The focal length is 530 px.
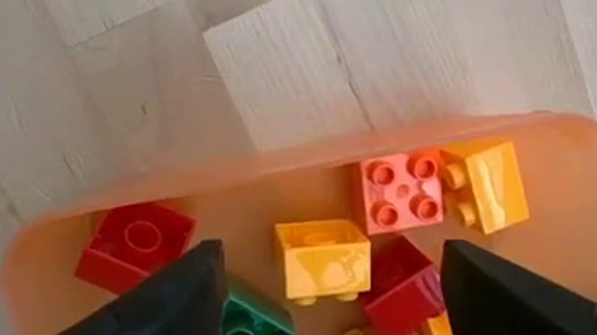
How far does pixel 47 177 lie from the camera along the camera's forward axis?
20.2cm

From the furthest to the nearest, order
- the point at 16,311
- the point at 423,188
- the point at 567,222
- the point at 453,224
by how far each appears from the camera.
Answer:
the point at 453,224
the point at 423,188
the point at 567,222
the point at 16,311

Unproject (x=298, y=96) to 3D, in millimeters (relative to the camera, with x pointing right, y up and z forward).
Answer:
(0, 28, 212)

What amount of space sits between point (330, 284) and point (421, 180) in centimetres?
5.2

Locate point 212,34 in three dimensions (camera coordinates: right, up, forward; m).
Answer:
(-0.033, 0.051, 0.202)

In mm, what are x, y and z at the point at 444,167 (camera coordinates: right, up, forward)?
(56, 0, 203)

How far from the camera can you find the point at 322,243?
191 mm

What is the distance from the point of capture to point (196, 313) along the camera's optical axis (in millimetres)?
79

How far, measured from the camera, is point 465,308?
0.10 metres

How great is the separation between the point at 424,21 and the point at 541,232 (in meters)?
0.09

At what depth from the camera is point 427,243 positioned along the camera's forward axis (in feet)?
0.75

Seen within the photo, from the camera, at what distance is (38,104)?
0.20 meters

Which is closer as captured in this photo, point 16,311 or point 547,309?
point 547,309

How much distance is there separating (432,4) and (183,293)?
17.5 cm

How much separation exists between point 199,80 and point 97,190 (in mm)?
59

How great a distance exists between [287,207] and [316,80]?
0.05 meters

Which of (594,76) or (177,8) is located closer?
(177,8)

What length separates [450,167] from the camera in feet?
0.65

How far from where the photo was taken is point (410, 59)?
0.707ft

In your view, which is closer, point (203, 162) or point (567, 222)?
point (567, 222)

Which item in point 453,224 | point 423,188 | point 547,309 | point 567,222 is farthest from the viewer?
point 453,224

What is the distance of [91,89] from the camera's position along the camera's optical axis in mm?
199

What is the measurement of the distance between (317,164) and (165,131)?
3.19 inches
